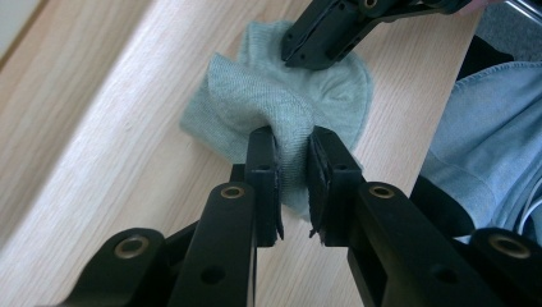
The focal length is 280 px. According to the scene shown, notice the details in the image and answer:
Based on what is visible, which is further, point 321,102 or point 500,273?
point 321,102

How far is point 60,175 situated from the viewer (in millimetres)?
132

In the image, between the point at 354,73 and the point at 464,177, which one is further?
the point at 464,177

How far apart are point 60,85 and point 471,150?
29.4 cm

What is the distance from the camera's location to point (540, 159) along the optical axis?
0.21m

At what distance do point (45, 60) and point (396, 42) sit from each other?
189 millimetres

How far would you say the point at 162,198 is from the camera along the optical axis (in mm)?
138

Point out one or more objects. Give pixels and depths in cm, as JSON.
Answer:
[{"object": "sock", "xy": [281, 106], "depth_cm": 9.6}, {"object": "denim sleeve", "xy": [491, 140], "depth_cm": 22.8}]

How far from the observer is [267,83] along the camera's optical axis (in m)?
0.10

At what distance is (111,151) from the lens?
13.6cm

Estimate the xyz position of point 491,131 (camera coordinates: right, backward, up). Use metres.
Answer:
(0.190, -0.238, 0.019)

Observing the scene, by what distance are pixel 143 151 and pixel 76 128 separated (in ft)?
0.11

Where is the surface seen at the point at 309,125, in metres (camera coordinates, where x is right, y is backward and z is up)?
(0.014, -0.100, 0.010)

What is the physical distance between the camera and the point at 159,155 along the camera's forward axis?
13.9cm

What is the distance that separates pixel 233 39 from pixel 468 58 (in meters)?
0.24

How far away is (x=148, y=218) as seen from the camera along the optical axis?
0.447 feet

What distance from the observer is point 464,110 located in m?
0.24

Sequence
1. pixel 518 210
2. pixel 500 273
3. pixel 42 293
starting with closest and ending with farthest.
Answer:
pixel 500 273 < pixel 42 293 < pixel 518 210
